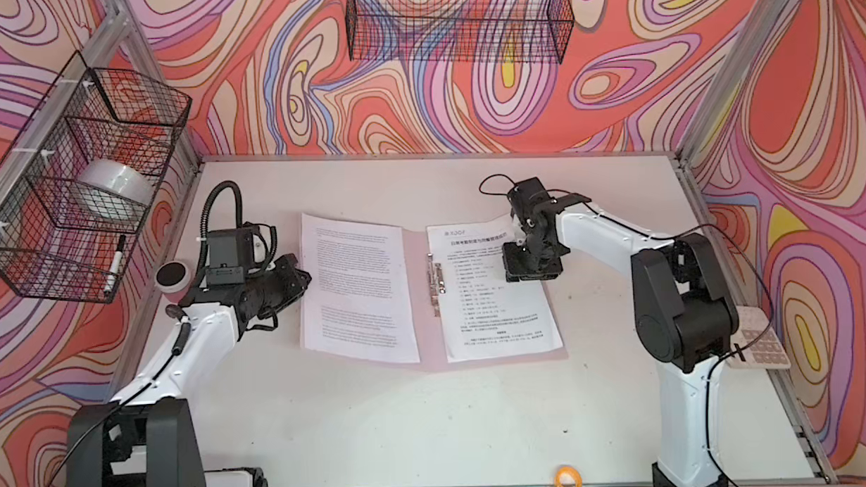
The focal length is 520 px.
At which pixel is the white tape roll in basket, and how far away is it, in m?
(117, 190), 0.739 m
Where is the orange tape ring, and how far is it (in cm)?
(564, 471), 79.2 cm
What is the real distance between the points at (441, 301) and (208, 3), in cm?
72.2
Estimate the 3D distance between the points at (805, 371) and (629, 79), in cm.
65.1
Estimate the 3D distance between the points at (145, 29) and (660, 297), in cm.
101.6
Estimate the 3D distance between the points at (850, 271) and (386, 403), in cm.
75.8
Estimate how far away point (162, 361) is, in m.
0.51
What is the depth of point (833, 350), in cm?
83.3
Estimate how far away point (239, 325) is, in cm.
64.3
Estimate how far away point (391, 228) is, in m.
1.08
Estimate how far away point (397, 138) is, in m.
1.25
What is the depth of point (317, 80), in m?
1.12
